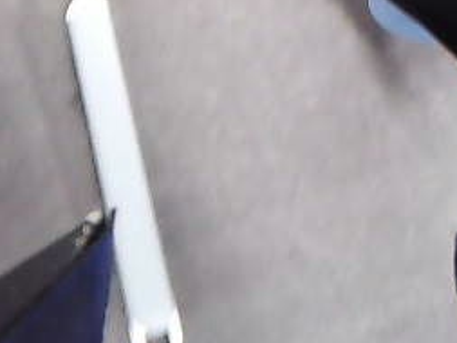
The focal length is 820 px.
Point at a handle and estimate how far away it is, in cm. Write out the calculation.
Position in the image: (152, 315)
Endpoints: (101, 185), (145, 176)
Size in pixels = √((145 − 101)² + (185 − 176)²) = 45 px
Physical size ≈ 1.9 cm
Distance = focal length × physical size / size in pixels = 820 × 1.9 / 45 = 34.6 cm
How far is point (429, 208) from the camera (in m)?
0.41
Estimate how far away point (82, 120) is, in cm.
37.3
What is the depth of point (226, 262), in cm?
36.1
